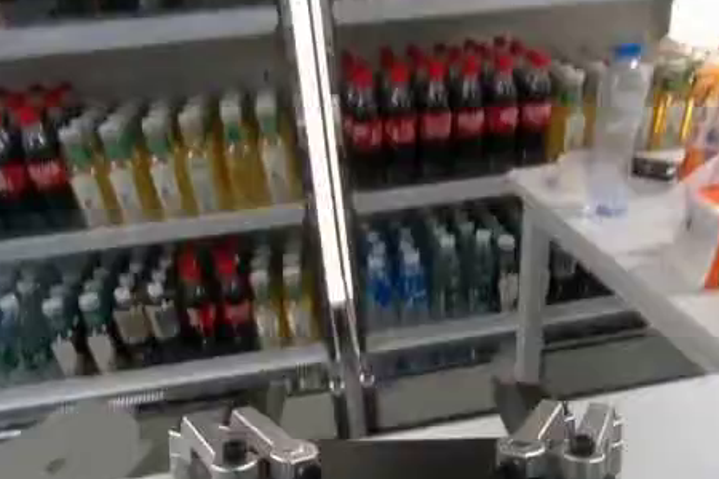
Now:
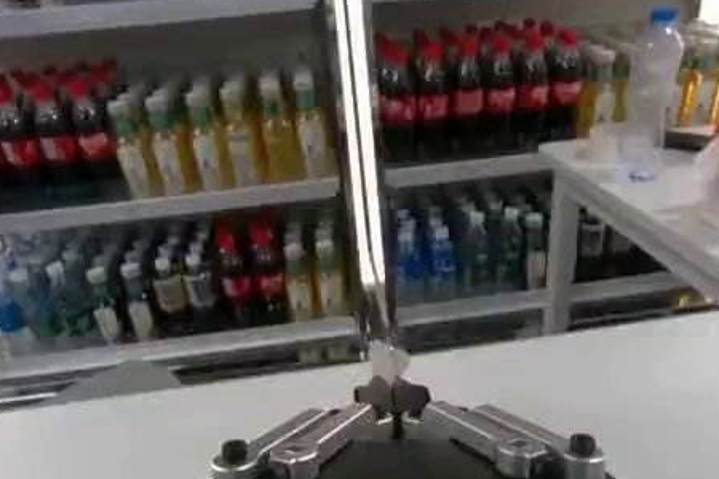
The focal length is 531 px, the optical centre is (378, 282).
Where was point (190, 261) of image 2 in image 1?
[153, 290]
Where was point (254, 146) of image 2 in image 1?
[216, 172]
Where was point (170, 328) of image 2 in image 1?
[133, 359]
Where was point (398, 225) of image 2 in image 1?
[367, 250]
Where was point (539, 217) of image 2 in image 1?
[511, 240]
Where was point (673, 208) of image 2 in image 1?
[641, 249]
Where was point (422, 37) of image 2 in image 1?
[390, 56]
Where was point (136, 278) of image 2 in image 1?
[95, 309]
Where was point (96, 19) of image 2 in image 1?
[43, 45]
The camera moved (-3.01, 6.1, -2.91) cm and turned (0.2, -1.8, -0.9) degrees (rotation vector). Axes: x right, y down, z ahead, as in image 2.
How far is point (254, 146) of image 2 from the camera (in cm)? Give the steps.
Same point in image 1: (216, 172)
Lens distortion: small
Corrected for the turn = (216, 172) rotated by (-0.2, 1.8, 0.9) degrees = (236, 173)
Disparity in y = 173 − 146 = 27 px
Pixels from centre = 173 − 282 = -109 px
Depth = (focal length × move down − pixels from centre × move ahead) / disparity = (531 × 6.1 − (-109) × (-2.91)) / 27 = (3239.1 − 317.19) / 27 = 2921.91 / 27 = 108.2 cm
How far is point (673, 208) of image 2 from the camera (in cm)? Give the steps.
Same point in image 1: (641, 249)
Lens distortion: small
Corrected for the turn = (641, 249) rotated by (-0.2, 1.8, 0.9) degrees = (663, 255)
Disparity in y = 255 − 208 = 47 px
Pixels from centre = 255 − 282 = -27 px
Depth = (focal length × move down − pixels from centre × move ahead) / disparity = (531 × 6.1 − (-27) × (-2.91)) / 47 = (3239.1 − 78.57) / 47 = 3160.53 / 47 = 67.2 cm
